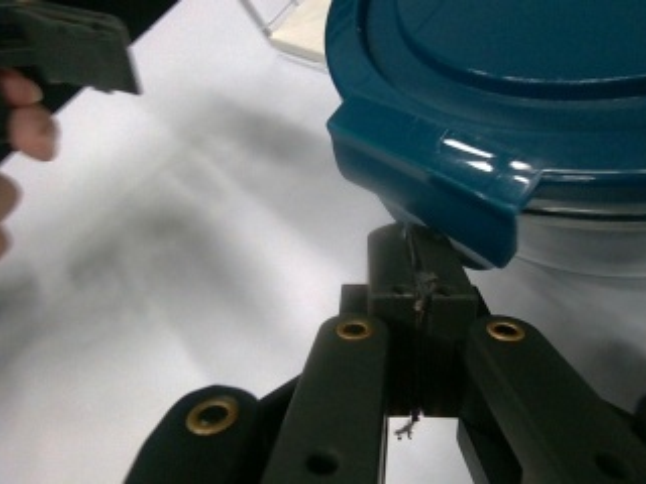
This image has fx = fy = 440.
foreground pick, the lid latch near x=428, y=186 vs the spot at x=27, y=216: lid latch near x=428, y=186
foreground pick, the spot at x=3, y=124 vs the spot at x=118, y=261: spot at x=3, y=124
foreground pick, the spot at x=362, y=361 vs the spot at x=105, y=297: spot at x=362, y=361
foreground pick, the spot at x=198, y=184 vs the spot at x=319, y=321: spot at x=319, y=321
3D distance between the spot at x=27, y=216 and the lid latch near x=428, y=186 (centimeters): 36
Distance (the spot at x=319, y=321, the spot at x=3, y=124) (centimeters): 14
distance the spot at x=118, y=261 to the spot at x=198, y=184 (centimeters): 6
